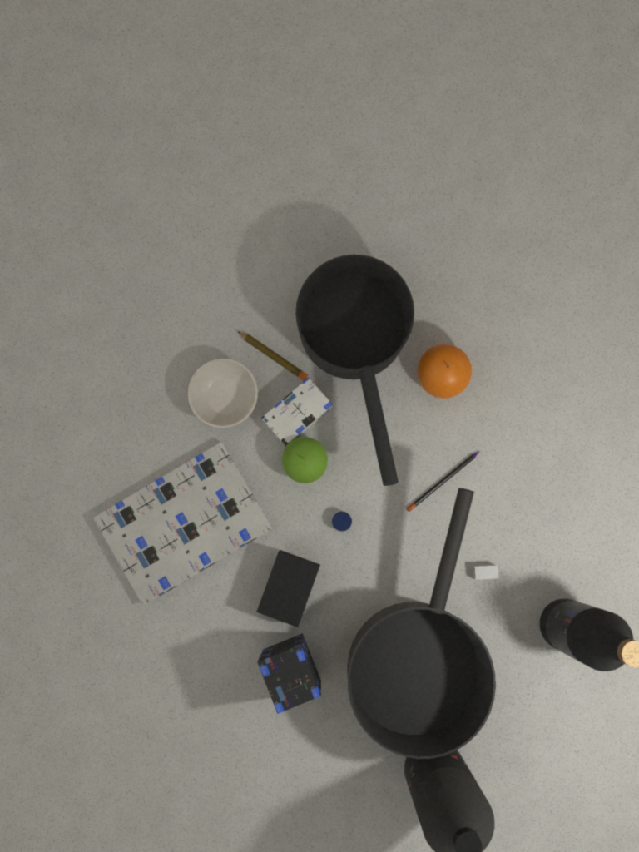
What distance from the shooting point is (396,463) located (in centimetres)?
136.0

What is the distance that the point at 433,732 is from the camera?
1.31m

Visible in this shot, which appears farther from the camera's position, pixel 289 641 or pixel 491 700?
pixel 289 641

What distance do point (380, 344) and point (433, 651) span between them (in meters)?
0.47

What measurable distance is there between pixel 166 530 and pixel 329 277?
451mm

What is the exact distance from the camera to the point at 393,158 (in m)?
1.41

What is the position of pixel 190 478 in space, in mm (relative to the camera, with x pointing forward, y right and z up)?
(1344, -192, -78)

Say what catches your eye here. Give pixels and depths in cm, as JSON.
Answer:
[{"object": "block", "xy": [485, 572], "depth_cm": 131.7}, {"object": "cylinder", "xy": [342, 521], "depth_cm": 133.1}]

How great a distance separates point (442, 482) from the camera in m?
1.35

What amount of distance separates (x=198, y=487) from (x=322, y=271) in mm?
368

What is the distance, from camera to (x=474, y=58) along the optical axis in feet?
4.68

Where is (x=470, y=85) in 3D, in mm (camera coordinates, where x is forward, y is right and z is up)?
(1423, 238, 538)

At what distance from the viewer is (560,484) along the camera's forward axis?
1356mm

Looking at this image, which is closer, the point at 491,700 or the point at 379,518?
the point at 491,700

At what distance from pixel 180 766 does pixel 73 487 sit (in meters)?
0.44

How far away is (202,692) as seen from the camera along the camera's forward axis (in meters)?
1.33

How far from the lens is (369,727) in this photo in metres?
1.24
